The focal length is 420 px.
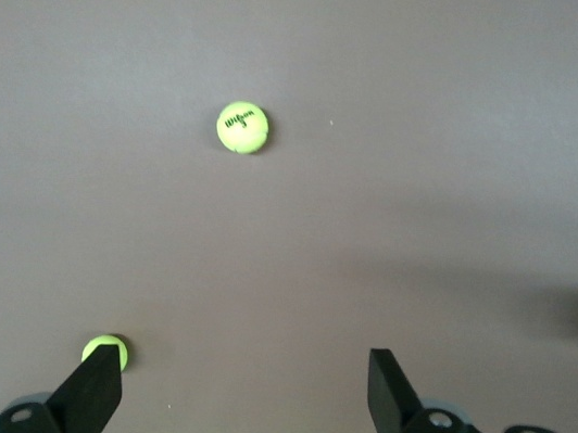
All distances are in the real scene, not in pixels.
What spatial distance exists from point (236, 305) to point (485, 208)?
0.401m

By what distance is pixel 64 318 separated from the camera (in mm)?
689

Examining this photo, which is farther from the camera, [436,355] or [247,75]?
[436,355]

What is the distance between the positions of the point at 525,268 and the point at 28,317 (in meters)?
0.797

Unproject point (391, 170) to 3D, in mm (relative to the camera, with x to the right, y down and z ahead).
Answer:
(148, -66, 616)

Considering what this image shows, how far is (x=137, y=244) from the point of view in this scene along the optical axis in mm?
658

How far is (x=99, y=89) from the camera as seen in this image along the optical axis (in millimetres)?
618

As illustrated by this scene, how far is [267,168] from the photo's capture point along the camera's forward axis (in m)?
0.626

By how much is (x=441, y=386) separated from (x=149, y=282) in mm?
492

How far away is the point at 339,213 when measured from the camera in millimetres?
632

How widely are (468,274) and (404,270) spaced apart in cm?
9.4

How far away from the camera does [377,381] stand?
0.144 m

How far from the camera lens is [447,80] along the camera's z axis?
1.935ft

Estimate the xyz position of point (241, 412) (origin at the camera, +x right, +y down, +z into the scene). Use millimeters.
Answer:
(-79, 329, 701)

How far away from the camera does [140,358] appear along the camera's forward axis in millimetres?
694

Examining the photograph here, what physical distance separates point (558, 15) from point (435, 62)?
0.166m

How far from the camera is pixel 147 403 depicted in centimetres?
70.8

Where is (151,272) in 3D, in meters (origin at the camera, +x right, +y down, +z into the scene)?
(-0.220, 0.090, 0.665)

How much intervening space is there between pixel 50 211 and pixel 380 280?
532mm

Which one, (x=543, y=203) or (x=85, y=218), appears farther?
(x=85, y=218)

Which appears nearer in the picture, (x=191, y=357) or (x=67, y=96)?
(x=67, y=96)
